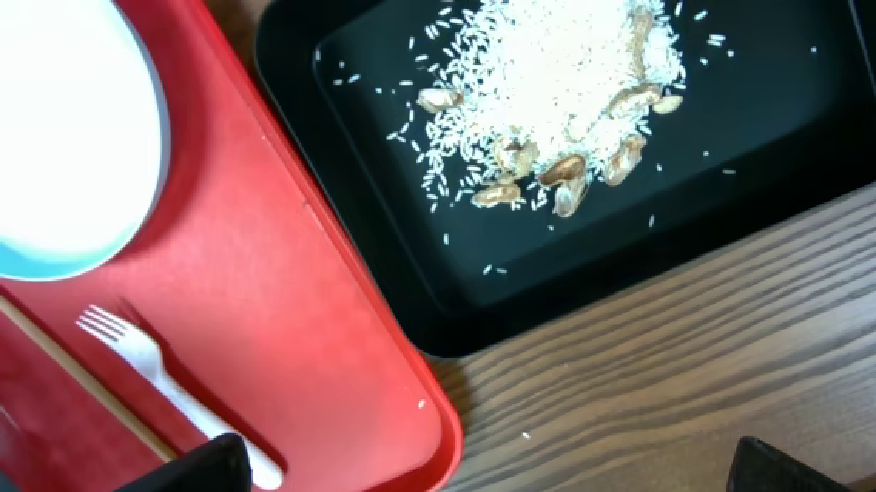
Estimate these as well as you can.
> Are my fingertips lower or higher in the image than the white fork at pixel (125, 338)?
The fingertips are lower in the image.
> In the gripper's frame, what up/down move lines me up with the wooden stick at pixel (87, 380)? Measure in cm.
The up/down offset of the wooden stick at pixel (87, 380) from the tool axis, in gripper coordinates, is 12.5 centimeters down.
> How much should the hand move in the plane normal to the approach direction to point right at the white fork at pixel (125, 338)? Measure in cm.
In gripper coordinates, pointing the fingers straight at the white fork at pixel (125, 338) calls for a shift of 22.8 centimeters to the left and 9.3 centimeters down.
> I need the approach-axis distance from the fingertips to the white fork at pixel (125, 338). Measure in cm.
The white fork at pixel (125, 338) is 19.2 centimeters ahead.
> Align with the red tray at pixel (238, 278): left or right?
Left, as far as I can tell.
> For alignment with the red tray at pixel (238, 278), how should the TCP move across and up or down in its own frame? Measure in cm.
To line the gripper up with the red tray at pixel (238, 278) in its own frame, it should move 15.1 centimeters to the left and 5.4 centimeters down.
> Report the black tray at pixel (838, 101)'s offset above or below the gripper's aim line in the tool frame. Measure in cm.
The up/down offset of the black tray at pixel (838, 101) from the tool axis, in the end effector's frame, is 4.8 centimeters up.
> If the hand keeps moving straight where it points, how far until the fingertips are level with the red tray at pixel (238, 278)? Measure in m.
I'd say 0.198 meters.
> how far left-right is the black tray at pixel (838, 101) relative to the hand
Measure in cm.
17.1 centimeters to the right to line up with the black tray at pixel (838, 101).
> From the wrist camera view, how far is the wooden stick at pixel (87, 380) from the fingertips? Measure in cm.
The fingertips are 34.9 centimeters from the wooden stick at pixel (87, 380).
